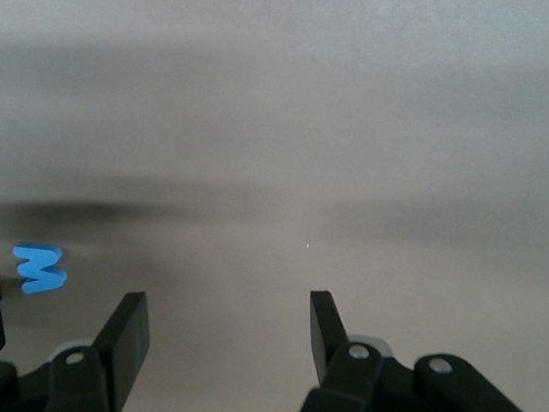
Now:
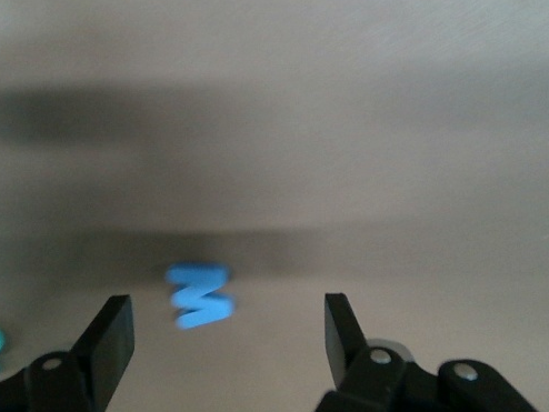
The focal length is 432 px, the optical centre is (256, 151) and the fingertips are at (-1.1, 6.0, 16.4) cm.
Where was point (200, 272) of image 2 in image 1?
[38, 251]
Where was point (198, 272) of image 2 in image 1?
[36, 251]
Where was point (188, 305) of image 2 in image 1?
[30, 276]
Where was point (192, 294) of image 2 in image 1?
[32, 267]
